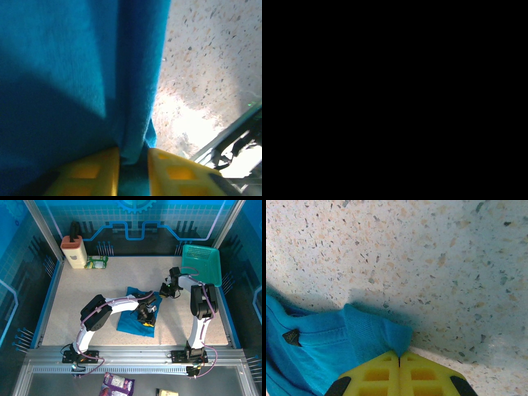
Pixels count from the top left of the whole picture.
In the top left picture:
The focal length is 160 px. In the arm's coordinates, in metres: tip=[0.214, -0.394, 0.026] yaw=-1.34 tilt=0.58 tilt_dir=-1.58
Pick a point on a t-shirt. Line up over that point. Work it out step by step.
T-shirt: at (61, 61)
Spot straight below the gripper: (133, 156)
Gap right in the picture ~ -0.023 m
Gap up in the picture ~ 0.060 m
Picture right, in the arm's axes = (cos(yaw), sin(yaw)) = (cos(-1.34), sin(-1.34)) = (0.229, -0.973)
Picture up, in the arm's axes = (-sin(yaw), cos(yaw)) = (0.973, 0.229)
Move = gap right * picture right + gap up * picture up = -0.023 * (0.229, -0.973) + 0.060 * (0.973, 0.229) = (0.053, 0.036) m
New position = tip + move = (0.214, -0.394) + (0.053, 0.036) = (0.267, -0.358) m
Length of the move = sqrt(0.053**2 + 0.036**2) = 0.064 m
Lined up already (within 0.02 m)? 0.064 >= 0.02, so no
